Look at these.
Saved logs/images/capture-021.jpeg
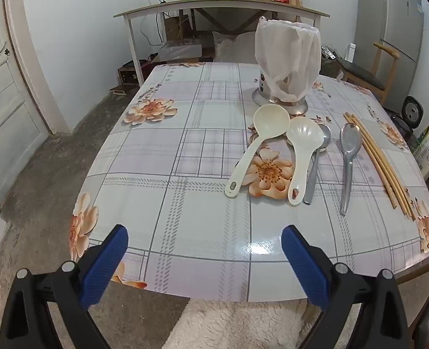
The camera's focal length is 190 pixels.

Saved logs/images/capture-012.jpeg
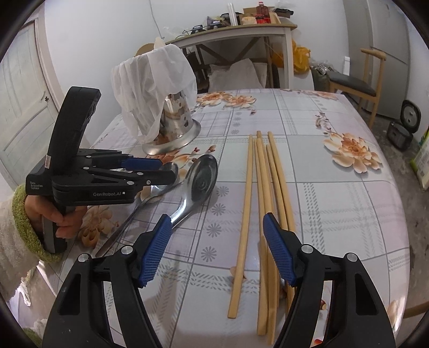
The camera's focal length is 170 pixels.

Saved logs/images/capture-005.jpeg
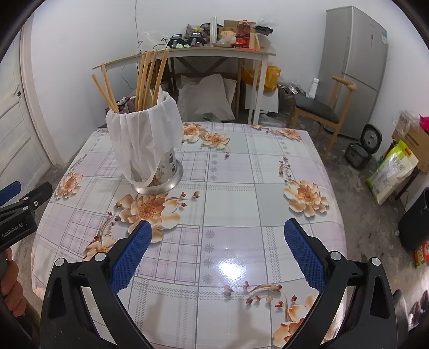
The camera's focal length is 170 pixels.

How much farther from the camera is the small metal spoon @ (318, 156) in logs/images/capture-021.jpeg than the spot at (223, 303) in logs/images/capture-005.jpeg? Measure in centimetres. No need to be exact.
8cm.
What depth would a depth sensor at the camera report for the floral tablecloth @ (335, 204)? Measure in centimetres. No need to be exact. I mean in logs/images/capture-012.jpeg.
14cm.
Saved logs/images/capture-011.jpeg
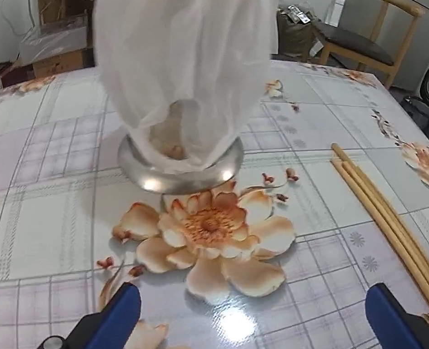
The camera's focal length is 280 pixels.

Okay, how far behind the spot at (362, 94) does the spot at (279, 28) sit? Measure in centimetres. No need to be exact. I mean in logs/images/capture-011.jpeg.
127cm.
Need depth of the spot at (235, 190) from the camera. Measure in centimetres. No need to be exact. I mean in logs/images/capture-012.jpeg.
19cm.
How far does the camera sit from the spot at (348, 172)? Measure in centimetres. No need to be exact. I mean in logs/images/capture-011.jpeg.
26cm.
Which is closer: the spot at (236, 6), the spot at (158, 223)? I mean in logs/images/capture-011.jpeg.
The spot at (236, 6).
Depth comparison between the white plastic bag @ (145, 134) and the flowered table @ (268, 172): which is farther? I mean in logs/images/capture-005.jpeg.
The flowered table.
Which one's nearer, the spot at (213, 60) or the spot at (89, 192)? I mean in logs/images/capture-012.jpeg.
The spot at (89, 192).
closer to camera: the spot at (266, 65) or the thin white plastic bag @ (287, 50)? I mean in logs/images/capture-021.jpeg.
The thin white plastic bag @ (287, 50).
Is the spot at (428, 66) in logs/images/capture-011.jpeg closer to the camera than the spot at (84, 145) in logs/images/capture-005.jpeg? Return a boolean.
False
